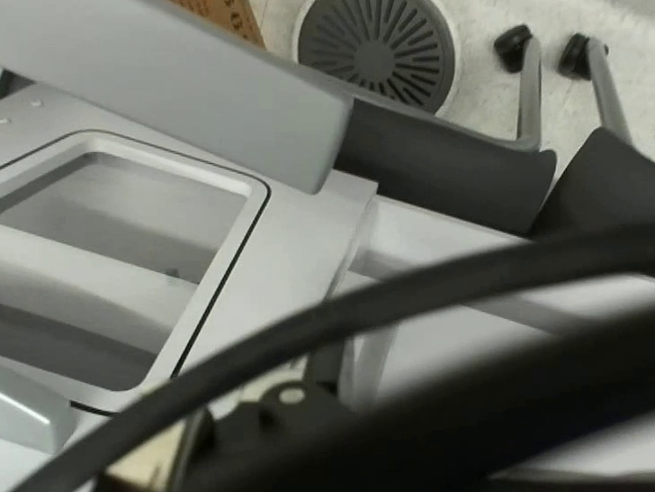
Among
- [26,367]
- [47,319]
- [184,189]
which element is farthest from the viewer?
[184,189]

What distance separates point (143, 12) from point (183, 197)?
0.181m

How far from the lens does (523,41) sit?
0.870m

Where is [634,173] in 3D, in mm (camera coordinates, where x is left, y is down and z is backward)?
(-228, -54, -467)

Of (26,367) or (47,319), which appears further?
(47,319)

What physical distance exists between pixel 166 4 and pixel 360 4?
2.140 feet

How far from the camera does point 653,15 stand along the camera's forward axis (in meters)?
0.823

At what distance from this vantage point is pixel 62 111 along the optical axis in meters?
0.467

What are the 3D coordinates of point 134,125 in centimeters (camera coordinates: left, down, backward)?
(12.8, -8.0, -46.7)

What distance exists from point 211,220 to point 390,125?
0.144 meters

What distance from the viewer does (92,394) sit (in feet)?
0.882

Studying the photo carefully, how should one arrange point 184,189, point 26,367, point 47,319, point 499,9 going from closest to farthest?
point 26,367
point 47,319
point 184,189
point 499,9

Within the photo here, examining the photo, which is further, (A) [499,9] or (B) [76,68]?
(A) [499,9]

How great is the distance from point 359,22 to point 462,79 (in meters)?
0.165

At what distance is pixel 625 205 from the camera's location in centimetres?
46.9

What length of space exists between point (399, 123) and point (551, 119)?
523mm

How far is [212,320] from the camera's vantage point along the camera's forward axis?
0.318 meters

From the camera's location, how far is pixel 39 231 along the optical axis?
1.348 ft

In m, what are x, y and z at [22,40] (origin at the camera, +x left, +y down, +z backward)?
(0.134, -0.092, -0.318)

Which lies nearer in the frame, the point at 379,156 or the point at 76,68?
the point at 76,68

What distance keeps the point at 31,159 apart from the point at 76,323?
10.7 cm

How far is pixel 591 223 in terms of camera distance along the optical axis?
1.583 feet

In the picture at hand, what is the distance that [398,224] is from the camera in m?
0.461
